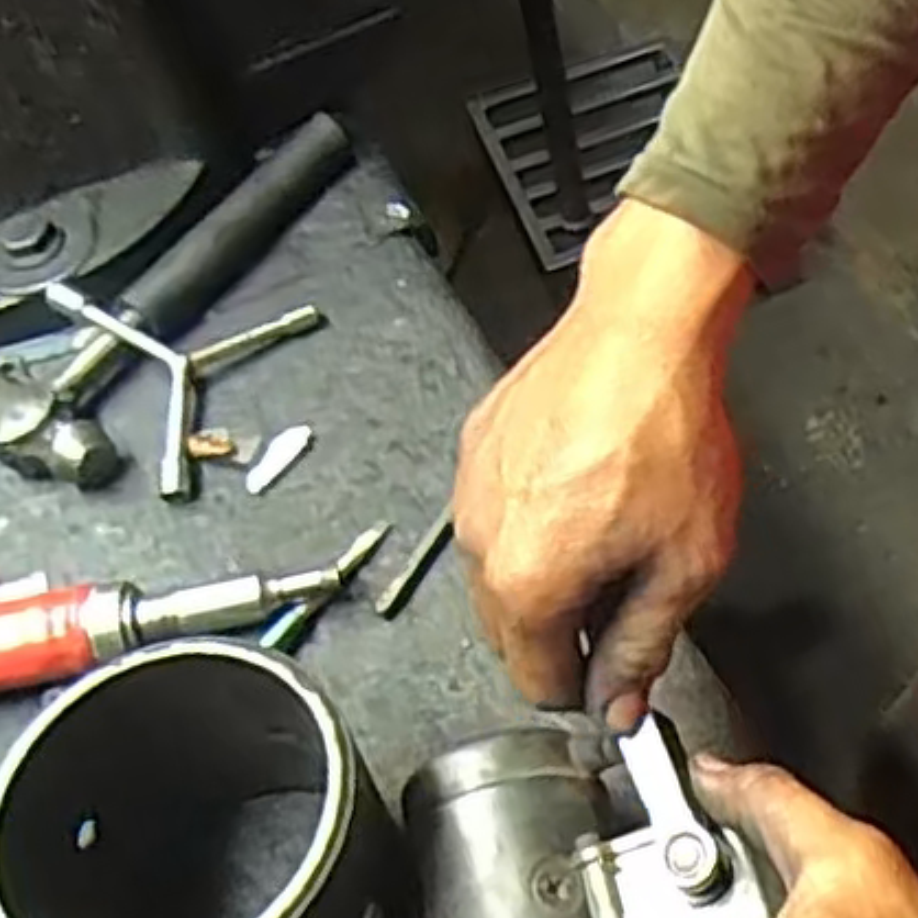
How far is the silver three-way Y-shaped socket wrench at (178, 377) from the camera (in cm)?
61.5
